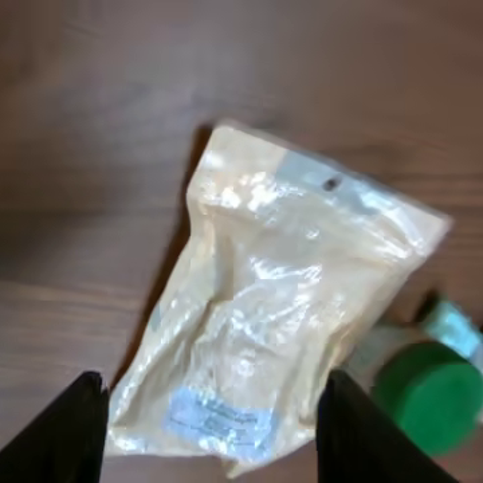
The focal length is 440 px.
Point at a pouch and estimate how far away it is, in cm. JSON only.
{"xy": [279, 302], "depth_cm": 27.1}
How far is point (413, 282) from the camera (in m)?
0.333
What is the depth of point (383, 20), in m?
0.263
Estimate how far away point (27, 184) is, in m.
0.239
